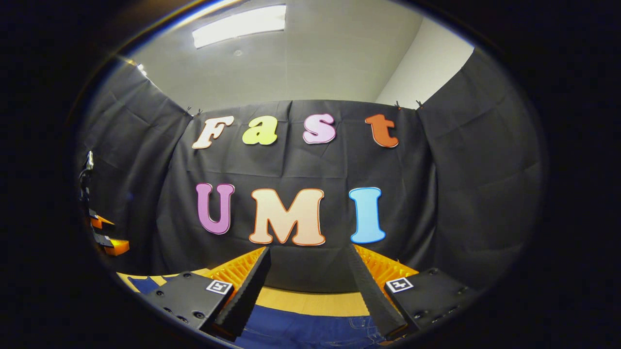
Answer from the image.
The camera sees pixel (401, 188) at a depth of 73 cm.
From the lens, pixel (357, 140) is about 85 cm away.
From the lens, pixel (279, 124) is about 93 cm away.
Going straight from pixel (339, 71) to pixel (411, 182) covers 197 cm.
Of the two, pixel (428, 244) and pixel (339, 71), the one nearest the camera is pixel (428, 244).
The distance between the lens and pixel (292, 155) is 85 cm.
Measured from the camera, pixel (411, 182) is 73 cm away.
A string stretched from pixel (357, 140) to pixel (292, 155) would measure 38 cm.
